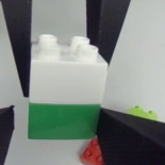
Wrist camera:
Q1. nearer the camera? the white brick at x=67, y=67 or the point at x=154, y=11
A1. white brick at x=67, y=67

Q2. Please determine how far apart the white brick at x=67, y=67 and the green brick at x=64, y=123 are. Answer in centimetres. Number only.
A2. 2.6

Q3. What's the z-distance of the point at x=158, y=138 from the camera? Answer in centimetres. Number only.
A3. 7.6

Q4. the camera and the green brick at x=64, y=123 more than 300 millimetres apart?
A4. no

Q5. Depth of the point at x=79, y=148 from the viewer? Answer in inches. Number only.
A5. 11.6

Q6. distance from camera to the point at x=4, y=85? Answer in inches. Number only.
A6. 14.6

